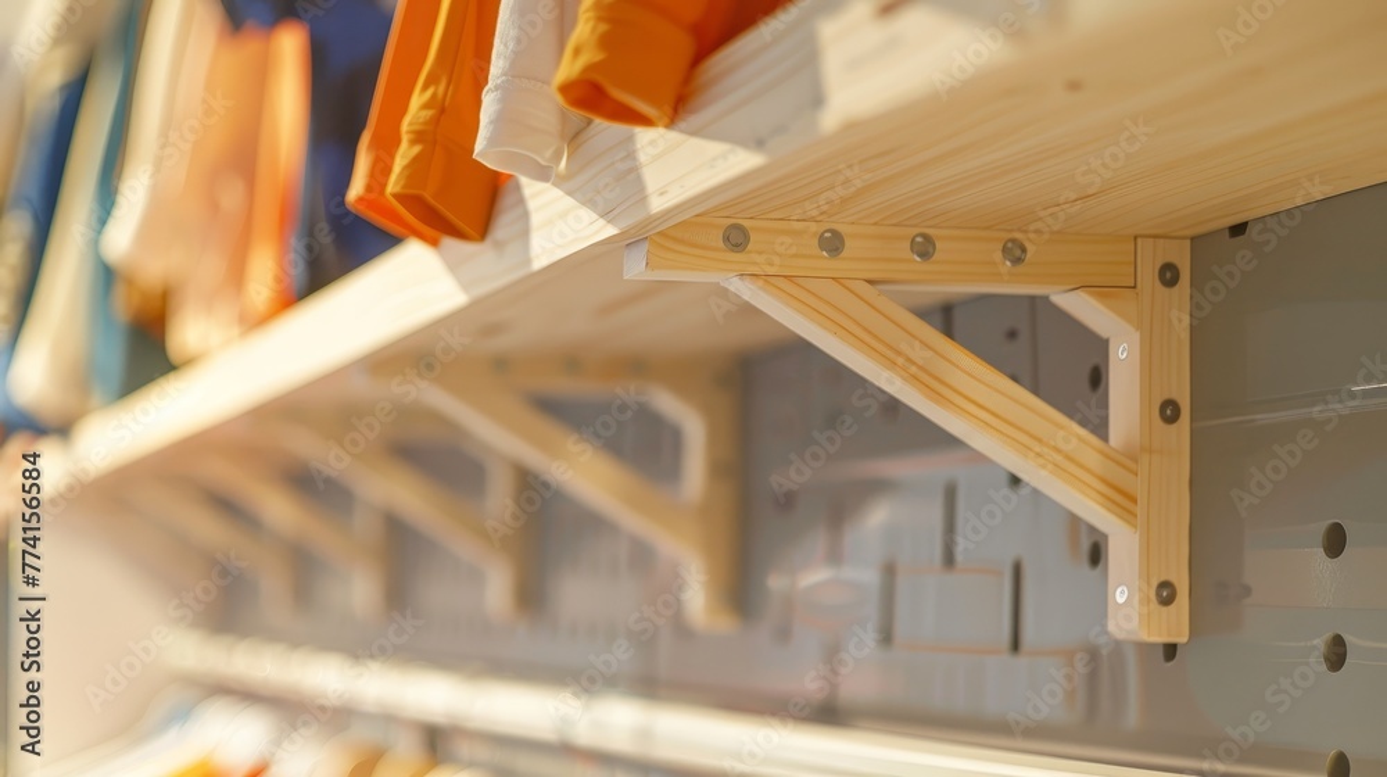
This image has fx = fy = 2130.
Q: In this picture, how far from the camera is the blurred shelf bracket located at (595, 466)? Tell me briefly.
A: 141cm.
